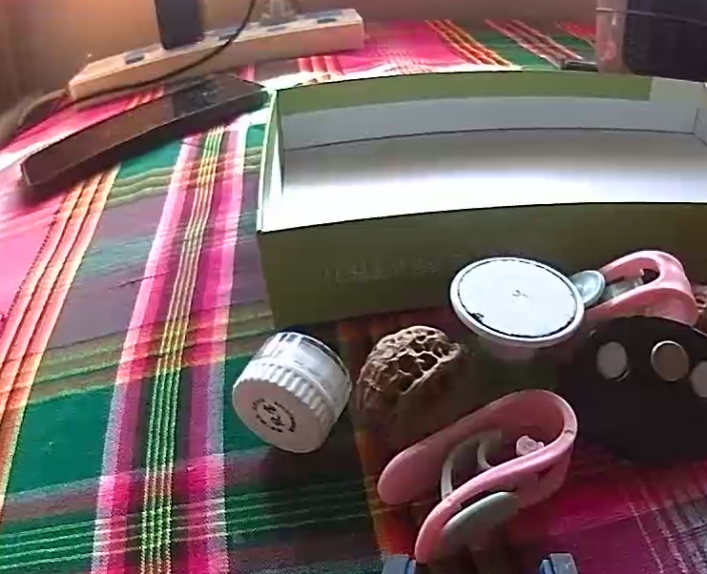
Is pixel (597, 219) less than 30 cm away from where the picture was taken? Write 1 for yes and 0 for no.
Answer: 1
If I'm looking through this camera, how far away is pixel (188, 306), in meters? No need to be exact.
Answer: 0.21 m, roughly.
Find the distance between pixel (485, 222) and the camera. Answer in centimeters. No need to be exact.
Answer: About 17 cm.
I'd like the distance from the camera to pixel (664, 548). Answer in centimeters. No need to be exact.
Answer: Its depth is about 12 cm.
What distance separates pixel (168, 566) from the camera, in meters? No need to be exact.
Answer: Roughly 0.13 m.
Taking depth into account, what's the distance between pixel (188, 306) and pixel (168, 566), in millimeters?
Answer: It comes to 101 mm.
